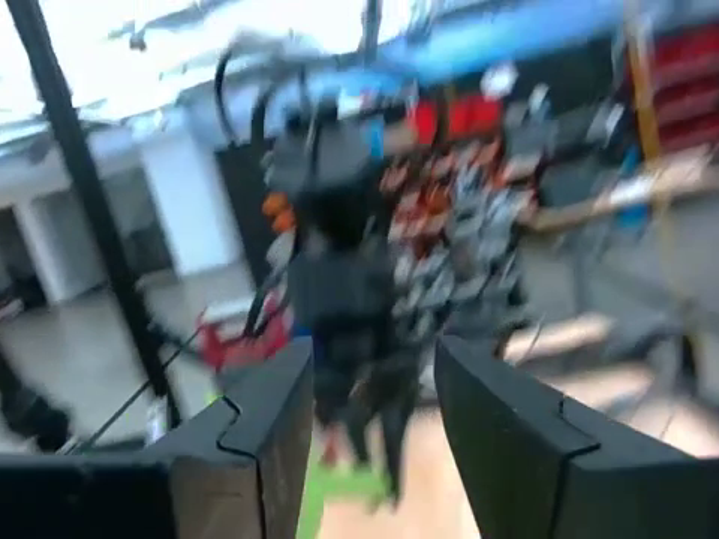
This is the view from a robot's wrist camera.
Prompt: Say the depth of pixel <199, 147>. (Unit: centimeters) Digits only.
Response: 470.2

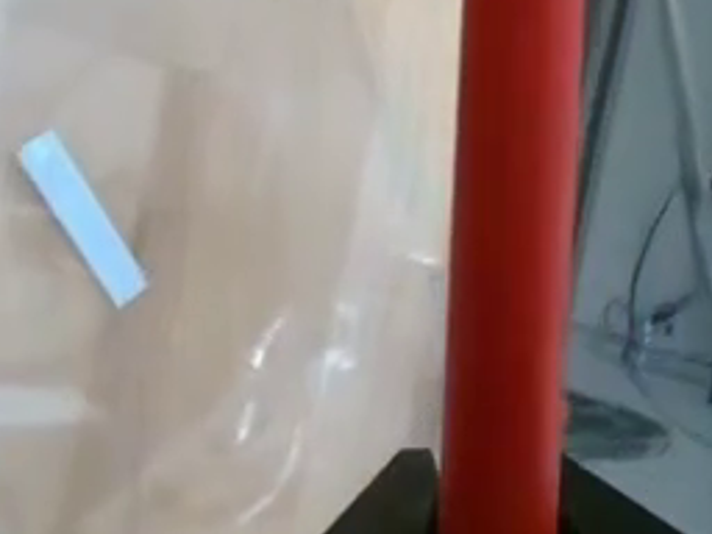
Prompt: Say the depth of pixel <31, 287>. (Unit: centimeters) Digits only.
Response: 18.7

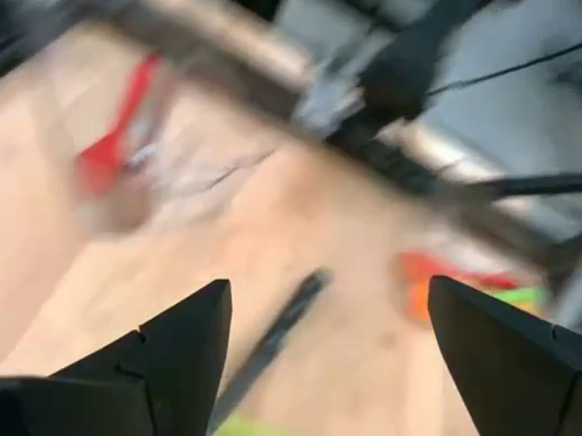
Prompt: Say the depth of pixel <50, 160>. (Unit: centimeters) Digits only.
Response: 35.7

